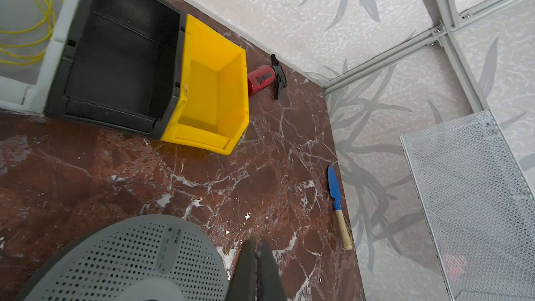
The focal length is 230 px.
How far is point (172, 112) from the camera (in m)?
0.303
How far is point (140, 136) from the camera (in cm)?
32.5
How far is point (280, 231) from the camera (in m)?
0.461
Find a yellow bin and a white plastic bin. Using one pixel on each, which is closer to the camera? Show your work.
Yellow bin: at (209, 120), depth: about 41.7 cm
White plastic bin: at (4, 85), depth: about 21.1 cm
Compare the depths: 21.1 < 41.7
Closer: white plastic bin
